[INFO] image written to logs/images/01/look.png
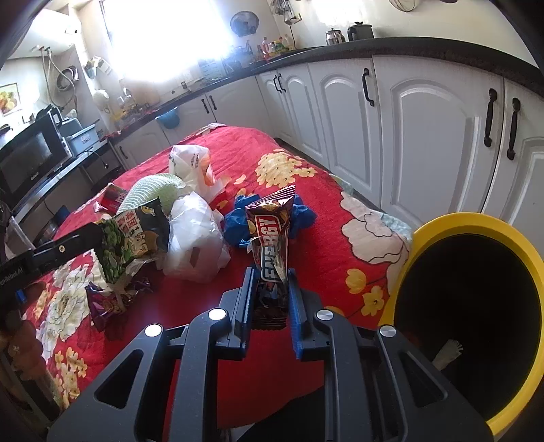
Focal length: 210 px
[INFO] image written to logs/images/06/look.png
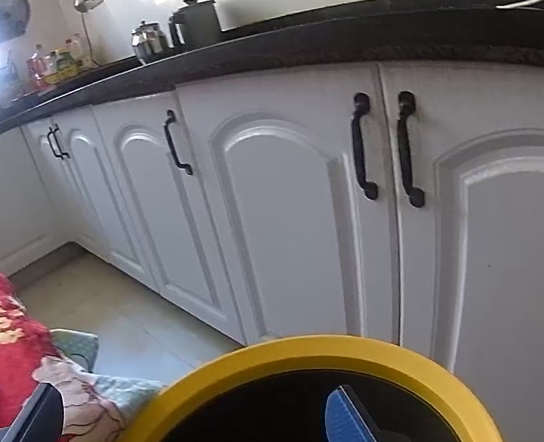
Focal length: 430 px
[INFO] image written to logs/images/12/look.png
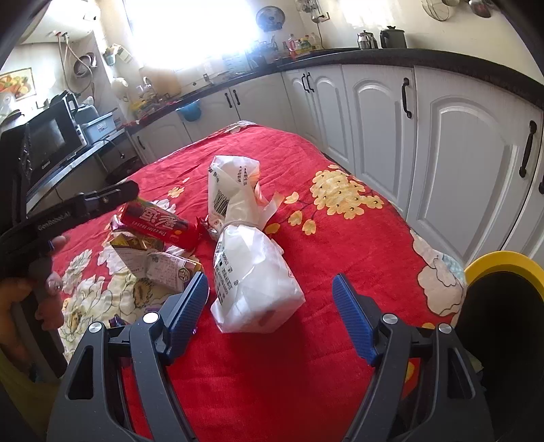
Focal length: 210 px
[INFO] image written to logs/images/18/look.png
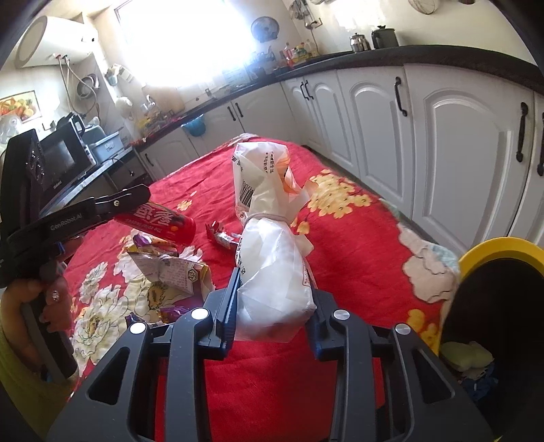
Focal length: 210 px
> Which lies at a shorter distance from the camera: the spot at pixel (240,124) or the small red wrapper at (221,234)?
The small red wrapper at (221,234) is closer to the camera.
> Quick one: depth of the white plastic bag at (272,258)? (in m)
Estimated at 0.098 m.
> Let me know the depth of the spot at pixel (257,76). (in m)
Roughly 1.659 m from the viewpoint.
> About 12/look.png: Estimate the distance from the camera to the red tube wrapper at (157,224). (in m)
Around 0.195 m.
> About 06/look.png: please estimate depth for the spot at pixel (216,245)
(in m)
About 0.841 m.
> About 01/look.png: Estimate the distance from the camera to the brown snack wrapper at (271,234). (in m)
The depth is 0.115 m.
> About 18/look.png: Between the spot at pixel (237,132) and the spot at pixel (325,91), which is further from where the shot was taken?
The spot at pixel (237,132), by depth.
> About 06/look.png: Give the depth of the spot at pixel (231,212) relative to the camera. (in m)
Approximately 0.752 m.
